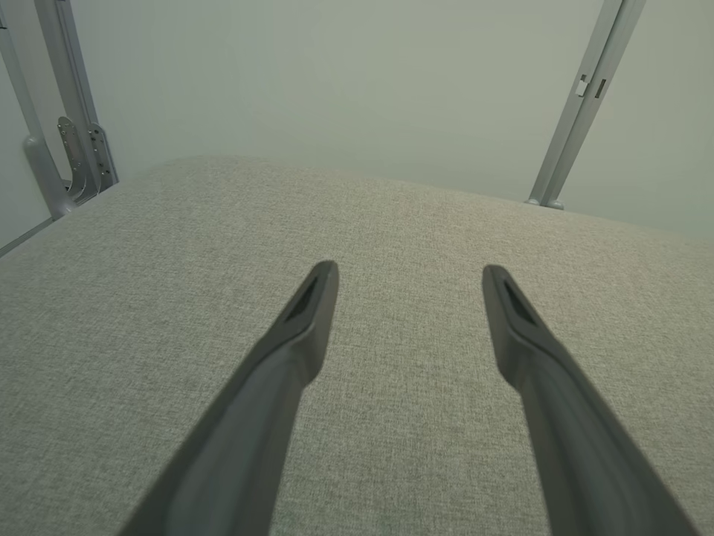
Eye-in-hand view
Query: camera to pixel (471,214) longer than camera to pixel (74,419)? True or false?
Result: True
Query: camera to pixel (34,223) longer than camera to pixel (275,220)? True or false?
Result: True
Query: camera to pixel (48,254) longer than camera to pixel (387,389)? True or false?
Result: True
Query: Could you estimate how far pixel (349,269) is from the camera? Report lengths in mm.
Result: 277
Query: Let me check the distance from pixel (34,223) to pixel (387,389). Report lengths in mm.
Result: 754
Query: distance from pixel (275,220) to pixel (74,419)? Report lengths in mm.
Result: 190
